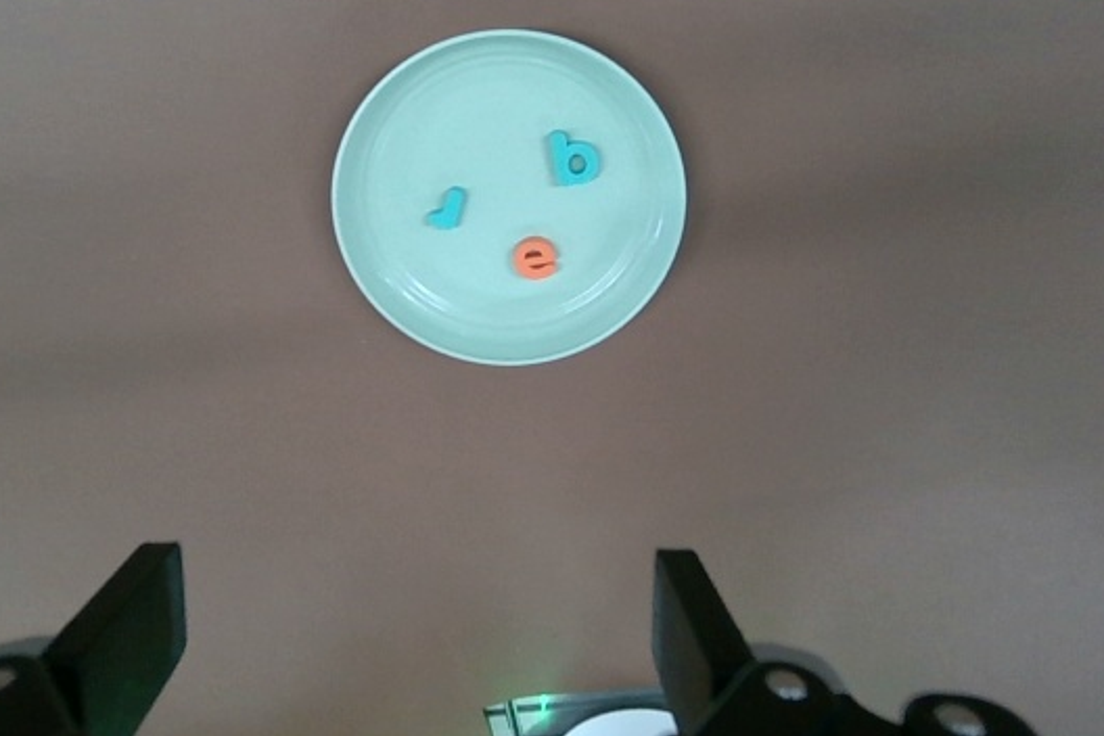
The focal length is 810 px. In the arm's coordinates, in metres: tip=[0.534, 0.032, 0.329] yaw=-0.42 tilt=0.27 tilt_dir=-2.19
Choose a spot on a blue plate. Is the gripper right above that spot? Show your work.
Blue plate: at (509, 195)
Spot straight below the gripper: (485, 164)
Offset right in the picture ≈ 0.014 m
Offset up in the picture ≈ -0.019 m
Picture right, in the arm's axes = (cos(yaw), sin(yaw)) = (cos(-0.42), sin(-0.42)) = (0.913, -0.408)
Picture up, in the arm's axes = (-sin(yaw), cos(yaw)) = (0.408, 0.913)
Move = offset right × picture right + offset up × picture up = 0.014 × (0.913, -0.408) + (-0.019) × (0.408, 0.913) = (0.005, -0.023) m
New position = tip + move = (0.534, 0.032) + (0.005, -0.023) = (0.539, 0.009) m
Distance to move = √(0.005² + (-0.023)²) = 0.024 m
Lined up (within 0.02 m)? 0.024 ≥ 0.02, so no
